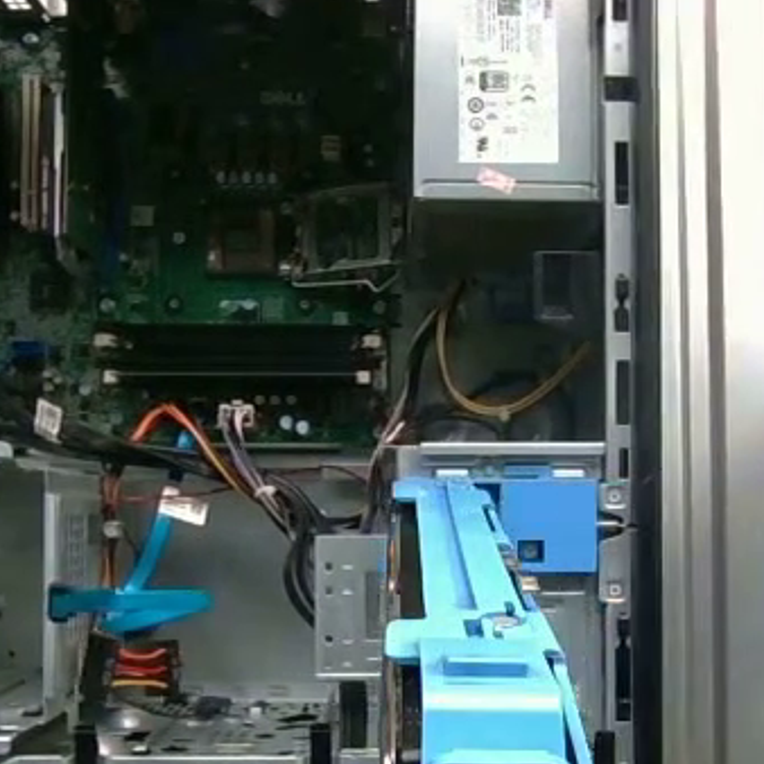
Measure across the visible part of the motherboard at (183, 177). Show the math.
Actual span: about 20.6 cm
Edges: (174, 397), (191, 7)
Span in pixels = sqrt((191 - 174)^2 + (397 - 7)^2) = 390 px
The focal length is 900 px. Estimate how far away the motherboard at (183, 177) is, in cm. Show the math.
Distance = focal length * actual span / span in pixels = 900 * 20.6 / 390 = 47.5 cm
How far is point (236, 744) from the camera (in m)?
0.427
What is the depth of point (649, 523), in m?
0.367
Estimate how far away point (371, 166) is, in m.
0.514
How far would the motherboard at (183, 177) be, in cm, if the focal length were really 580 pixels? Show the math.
Distance = focal length * actual span / span in pixels = 580 * 20.6 / 390 = 30.6 cm
